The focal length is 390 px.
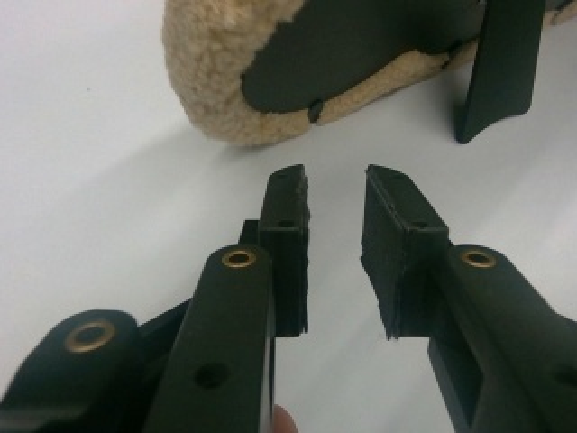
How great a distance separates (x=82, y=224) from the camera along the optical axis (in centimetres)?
17.9

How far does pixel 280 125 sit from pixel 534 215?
0.13 m

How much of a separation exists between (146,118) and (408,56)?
141mm

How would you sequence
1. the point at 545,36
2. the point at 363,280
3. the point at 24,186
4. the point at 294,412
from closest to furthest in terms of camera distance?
1. the point at 294,412
2. the point at 363,280
3. the point at 24,186
4. the point at 545,36

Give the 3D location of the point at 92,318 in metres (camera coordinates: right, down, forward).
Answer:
(-0.032, 0.017, 0.065)

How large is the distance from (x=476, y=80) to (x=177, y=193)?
15.4cm

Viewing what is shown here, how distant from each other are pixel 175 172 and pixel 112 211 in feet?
0.11

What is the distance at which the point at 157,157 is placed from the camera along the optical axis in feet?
0.65

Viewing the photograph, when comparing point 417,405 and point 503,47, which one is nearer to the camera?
point 417,405

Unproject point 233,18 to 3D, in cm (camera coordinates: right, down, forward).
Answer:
(-1.6, -5.8, 11.6)

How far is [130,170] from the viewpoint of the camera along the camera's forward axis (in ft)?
0.64

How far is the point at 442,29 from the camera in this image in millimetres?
193

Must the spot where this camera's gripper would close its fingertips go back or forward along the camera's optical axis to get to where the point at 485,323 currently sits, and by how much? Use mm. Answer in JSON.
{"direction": "back", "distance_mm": 49}

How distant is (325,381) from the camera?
14.7 cm

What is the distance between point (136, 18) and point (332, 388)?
244 mm

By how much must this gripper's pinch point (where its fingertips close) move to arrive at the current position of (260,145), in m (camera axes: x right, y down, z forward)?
(-0.025, -0.032, 0.094)

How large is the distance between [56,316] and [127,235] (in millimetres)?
41

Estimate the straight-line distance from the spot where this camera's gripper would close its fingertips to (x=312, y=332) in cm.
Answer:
7.1

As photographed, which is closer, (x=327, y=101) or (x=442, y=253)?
(x=442, y=253)

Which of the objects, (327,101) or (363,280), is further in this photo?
(327,101)

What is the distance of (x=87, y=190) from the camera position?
18.8 cm

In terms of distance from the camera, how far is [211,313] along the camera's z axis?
6.4 centimetres

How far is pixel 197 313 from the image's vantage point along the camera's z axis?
64 mm

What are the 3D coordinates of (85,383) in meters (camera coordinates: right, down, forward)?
(-0.027, 0.022, 0.053)

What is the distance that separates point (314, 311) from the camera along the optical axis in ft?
0.53

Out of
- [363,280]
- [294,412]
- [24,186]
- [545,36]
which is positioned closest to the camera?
[294,412]

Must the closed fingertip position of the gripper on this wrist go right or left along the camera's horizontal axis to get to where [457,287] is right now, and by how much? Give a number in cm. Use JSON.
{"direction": "right", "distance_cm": 1.9}
